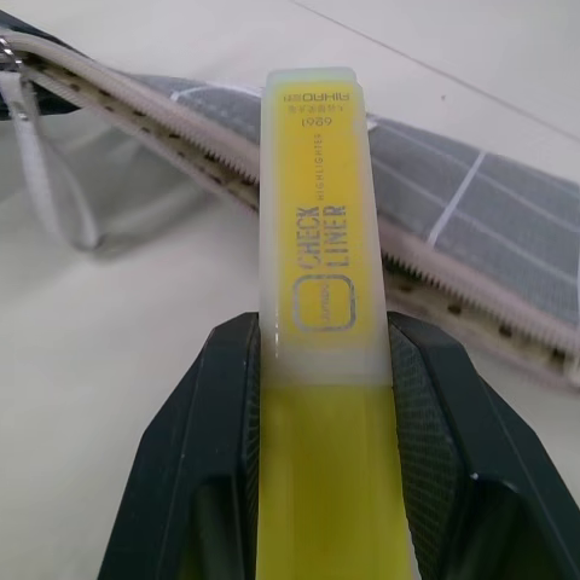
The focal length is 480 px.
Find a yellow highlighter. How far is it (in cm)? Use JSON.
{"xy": [331, 518], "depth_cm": 8.0}
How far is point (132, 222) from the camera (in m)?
0.20
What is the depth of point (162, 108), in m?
0.15
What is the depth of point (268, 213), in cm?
10.3
